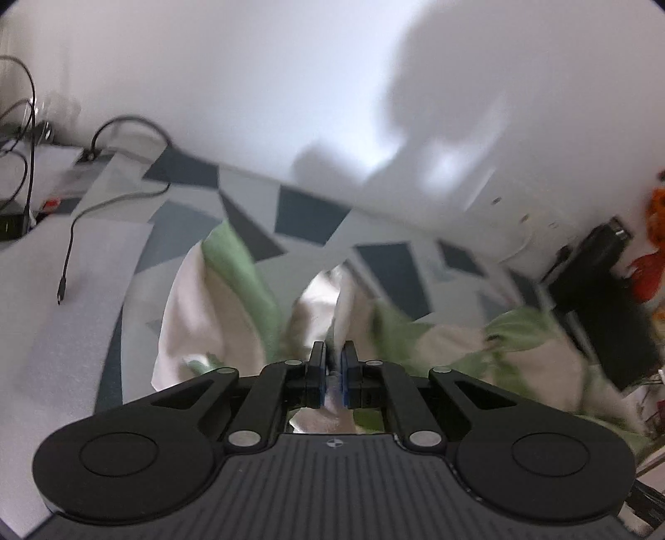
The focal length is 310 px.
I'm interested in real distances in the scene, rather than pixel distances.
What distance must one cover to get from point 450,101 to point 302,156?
0.238 m

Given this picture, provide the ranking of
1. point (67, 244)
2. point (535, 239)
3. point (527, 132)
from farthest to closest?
1. point (535, 239)
2. point (527, 132)
3. point (67, 244)

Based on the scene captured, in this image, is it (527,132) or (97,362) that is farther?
(527,132)

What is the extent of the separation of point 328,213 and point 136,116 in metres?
0.340

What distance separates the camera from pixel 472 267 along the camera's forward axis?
0.518 m

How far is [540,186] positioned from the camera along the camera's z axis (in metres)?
0.478

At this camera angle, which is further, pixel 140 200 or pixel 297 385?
pixel 140 200

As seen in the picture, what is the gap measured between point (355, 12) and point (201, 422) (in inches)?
17.29

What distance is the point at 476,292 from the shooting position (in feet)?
1.533

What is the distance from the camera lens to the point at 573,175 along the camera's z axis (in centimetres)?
45.6

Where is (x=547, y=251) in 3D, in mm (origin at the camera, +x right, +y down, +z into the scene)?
(493, -49, 587)

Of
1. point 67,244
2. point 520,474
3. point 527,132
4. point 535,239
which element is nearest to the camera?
point 520,474

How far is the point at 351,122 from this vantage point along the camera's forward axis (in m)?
0.406

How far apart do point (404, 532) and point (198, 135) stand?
486mm

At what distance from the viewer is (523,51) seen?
0.309 m

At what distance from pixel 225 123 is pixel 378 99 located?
0.720 ft

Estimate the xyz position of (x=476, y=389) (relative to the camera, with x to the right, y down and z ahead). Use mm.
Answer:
(45, 36, 84)

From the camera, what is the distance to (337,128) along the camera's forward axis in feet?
1.350

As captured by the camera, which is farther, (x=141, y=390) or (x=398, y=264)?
(x=398, y=264)

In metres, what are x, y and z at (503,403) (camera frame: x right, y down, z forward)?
(0.049, 0.037, 0.073)

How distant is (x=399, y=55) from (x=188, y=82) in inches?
11.54

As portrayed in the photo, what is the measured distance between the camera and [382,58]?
1.117 ft

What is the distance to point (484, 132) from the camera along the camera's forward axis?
41.5cm
